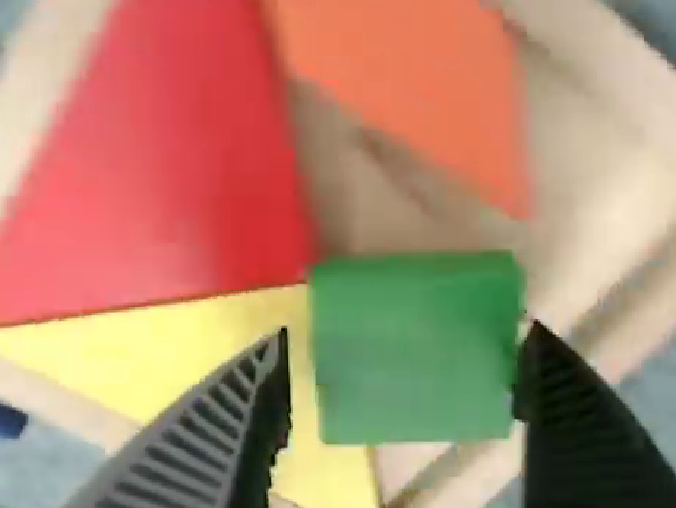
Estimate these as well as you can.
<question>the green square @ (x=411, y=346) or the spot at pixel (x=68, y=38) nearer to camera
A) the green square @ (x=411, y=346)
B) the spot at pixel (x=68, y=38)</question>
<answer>B</answer>
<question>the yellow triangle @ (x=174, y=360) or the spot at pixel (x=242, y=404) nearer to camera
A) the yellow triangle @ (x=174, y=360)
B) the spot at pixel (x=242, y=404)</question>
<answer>B</answer>
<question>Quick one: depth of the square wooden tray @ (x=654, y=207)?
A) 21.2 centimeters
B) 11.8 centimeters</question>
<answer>B</answer>
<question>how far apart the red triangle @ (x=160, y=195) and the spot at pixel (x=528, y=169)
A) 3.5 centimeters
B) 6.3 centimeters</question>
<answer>B</answer>
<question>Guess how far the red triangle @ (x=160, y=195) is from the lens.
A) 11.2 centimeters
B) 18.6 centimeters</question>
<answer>A</answer>
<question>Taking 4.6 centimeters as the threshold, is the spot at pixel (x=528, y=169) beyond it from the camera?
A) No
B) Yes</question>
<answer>B</answer>
